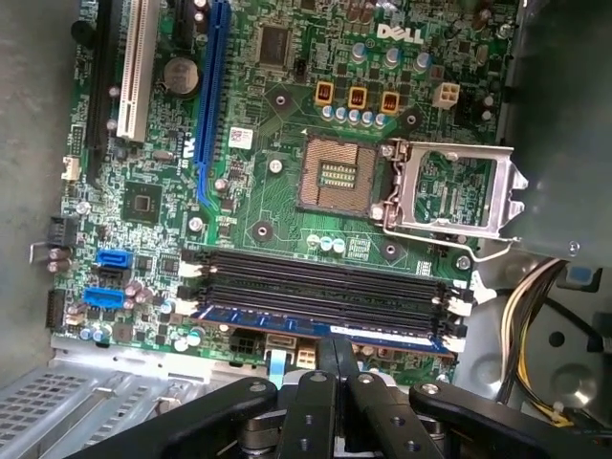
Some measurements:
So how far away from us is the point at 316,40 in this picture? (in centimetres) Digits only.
21.2
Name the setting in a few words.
Inside an open computer case
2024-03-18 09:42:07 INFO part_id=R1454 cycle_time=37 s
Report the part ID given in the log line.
The part ID is R1454.
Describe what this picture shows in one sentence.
A black gripper reaches toward a green Dell motherboard with an open processor socket, memory slots and blue connectors, with a bundle of cables to the right.
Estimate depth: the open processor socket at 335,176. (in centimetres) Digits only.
21.7
